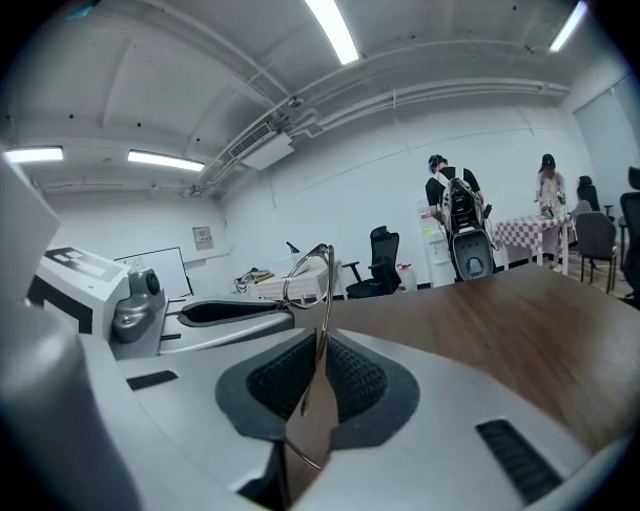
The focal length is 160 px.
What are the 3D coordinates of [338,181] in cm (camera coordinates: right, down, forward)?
(30.8, -122.8, 245.8)

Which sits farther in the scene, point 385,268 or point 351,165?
point 351,165

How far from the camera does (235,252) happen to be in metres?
3.798

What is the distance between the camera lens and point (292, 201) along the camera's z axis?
2875 millimetres

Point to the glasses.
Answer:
[329,295]

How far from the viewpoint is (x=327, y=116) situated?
1797 mm

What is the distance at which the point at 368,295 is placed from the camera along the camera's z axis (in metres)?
1.593

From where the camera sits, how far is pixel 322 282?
195.3cm

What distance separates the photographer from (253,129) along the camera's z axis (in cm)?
207.5

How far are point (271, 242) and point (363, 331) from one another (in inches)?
118.57

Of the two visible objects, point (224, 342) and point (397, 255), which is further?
point (397, 255)

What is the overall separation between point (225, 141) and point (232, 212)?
173.1cm

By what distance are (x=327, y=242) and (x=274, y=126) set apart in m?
2.093

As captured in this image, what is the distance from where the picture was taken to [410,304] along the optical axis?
553 millimetres

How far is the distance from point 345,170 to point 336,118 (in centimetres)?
81.5

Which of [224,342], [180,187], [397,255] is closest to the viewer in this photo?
[224,342]

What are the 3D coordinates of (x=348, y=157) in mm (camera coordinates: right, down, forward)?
(458, -1595, 2328)

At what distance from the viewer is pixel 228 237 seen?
385.3 centimetres
